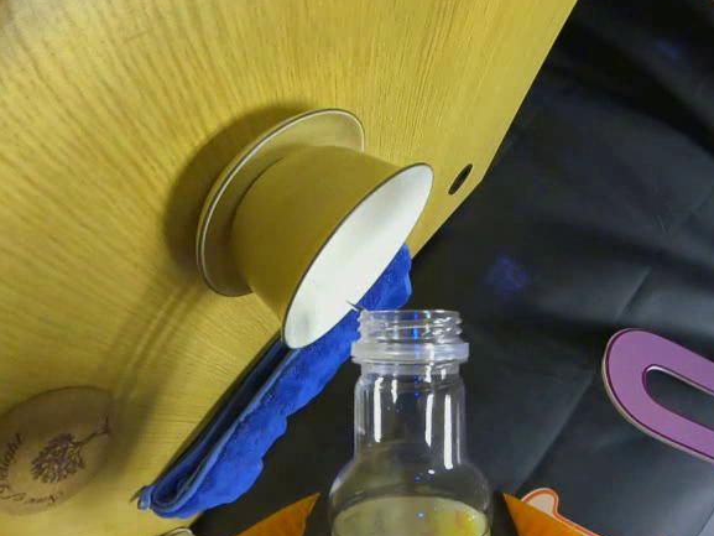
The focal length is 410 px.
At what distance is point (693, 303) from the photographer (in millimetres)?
496

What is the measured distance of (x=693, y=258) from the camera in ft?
1.657

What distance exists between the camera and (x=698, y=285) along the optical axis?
49.9 centimetres

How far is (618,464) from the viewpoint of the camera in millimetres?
399

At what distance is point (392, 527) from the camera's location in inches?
3.73

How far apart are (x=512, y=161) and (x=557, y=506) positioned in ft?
2.075

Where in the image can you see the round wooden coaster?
(40, 451)

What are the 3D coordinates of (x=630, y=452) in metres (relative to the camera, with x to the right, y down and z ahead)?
(0.386, 0.289, 0.405)

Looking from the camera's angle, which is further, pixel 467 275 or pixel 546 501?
pixel 467 275

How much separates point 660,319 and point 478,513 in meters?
0.619

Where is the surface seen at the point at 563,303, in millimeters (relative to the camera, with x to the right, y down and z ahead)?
(330, 58, 570)

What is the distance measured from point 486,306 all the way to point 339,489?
52.7cm

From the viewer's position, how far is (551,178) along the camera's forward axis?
610 millimetres

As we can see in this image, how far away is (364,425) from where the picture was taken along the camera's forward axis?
115mm

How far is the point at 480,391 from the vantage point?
1.644 ft

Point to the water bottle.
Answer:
[412, 500]

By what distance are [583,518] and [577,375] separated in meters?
0.241

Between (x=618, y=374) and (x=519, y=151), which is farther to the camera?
(x=519, y=151)
